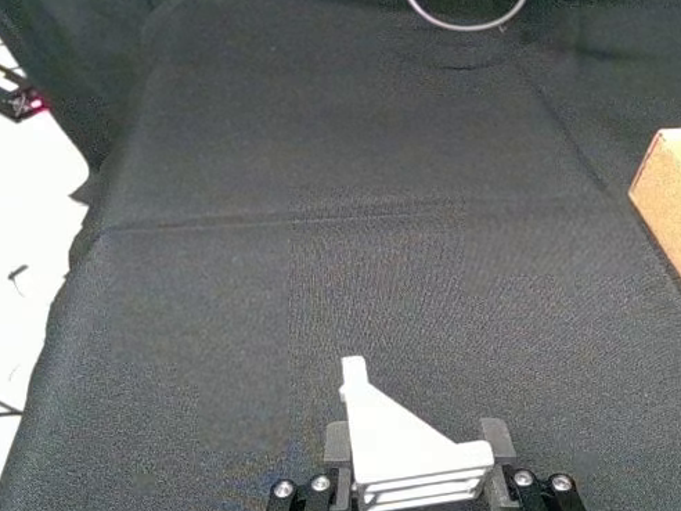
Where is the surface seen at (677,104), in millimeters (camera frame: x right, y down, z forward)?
(213, -96, 329)

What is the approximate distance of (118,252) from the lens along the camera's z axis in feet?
0.822

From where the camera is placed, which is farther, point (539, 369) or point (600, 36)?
point (600, 36)

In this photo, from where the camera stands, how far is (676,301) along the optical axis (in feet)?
0.749

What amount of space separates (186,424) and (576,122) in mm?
267

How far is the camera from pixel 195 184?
0.915 ft

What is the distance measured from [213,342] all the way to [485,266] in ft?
0.397

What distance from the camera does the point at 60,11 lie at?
0.865m

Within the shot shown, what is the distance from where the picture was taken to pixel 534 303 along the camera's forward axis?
229mm

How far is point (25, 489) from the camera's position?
0.607 feet

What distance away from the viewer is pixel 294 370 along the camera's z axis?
21.1 centimetres

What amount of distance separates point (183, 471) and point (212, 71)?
0.249 metres

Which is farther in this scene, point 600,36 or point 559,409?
point 600,36

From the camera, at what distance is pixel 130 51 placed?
93.4 centimetres

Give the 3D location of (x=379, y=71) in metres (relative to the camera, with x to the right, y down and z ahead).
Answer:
(0.026, -0.118, 0.348)

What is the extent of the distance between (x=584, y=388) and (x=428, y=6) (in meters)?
0.317

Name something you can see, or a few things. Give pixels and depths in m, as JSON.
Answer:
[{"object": "angle iron", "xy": [397, 452], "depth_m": 0.140}]

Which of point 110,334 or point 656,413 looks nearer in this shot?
point 656,413
